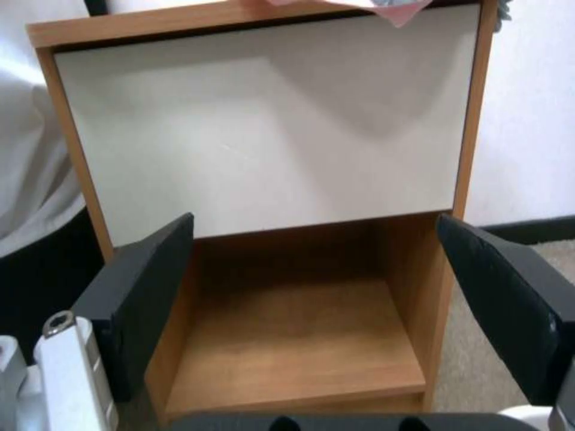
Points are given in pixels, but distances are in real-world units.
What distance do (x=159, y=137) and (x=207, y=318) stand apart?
13.13 inches

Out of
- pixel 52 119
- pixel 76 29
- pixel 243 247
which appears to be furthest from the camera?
pixel 243 247

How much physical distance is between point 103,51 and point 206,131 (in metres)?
0.10

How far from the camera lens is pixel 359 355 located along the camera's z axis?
17.78 inches

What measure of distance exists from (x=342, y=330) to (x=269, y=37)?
1.226 feet

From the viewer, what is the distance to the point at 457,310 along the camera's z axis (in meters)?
0.59

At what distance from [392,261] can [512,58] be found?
378mm

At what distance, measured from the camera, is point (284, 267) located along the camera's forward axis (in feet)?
2.04

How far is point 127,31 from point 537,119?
0.73 meters

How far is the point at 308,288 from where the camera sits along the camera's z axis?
1.880ft

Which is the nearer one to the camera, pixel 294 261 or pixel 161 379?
pixel 161 379

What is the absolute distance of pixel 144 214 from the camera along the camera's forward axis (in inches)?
11.78

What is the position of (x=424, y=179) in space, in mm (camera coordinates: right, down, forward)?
(136, -25, 287)

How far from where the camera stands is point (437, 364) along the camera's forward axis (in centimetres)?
38.4

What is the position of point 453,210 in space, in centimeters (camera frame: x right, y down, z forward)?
(17.4, -0.3, 30.2)

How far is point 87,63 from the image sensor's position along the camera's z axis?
9.72 inches

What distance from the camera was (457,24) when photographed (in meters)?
0.24

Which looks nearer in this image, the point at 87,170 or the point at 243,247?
the point at 87,170

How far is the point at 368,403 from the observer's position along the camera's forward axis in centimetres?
41.3

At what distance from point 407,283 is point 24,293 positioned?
0.48m

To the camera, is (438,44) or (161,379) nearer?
(438,44)

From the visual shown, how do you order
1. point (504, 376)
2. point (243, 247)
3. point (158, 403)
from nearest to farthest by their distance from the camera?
point (158, 403) < point (504, 376) < point (243, 247)

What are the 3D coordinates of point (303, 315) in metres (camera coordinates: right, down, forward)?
(0.031, 0.137, 0.523)
